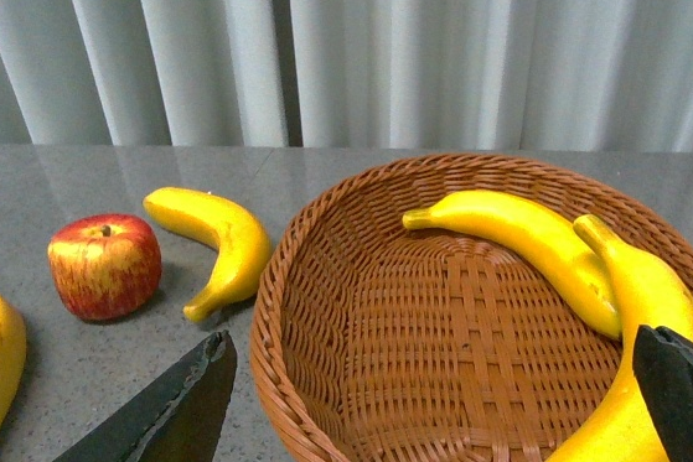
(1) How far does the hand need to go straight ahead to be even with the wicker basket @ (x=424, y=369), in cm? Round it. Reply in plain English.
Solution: The forward distance from the fingertips along the gripper's pointing direction to the wicker basket @ (x=424, y=369) is 13 cm.
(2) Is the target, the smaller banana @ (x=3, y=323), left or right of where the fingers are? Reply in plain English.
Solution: The side of the gripper that the smaller banana @ (x=3, y=323) is on is the left.
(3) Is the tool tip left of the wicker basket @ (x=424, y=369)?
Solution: Yes.
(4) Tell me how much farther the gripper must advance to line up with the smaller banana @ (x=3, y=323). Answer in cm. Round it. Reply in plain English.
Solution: Along where the gripper points, the separation between its tips and the smaller banana @ (x=3, y=323) is 15 cm.
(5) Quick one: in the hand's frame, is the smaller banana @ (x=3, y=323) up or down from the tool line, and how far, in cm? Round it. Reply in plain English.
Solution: For the arm to point straight at the smaller banana @ (x=3, y=323), its up/down shift in the gripper's frame is 12 cm down.
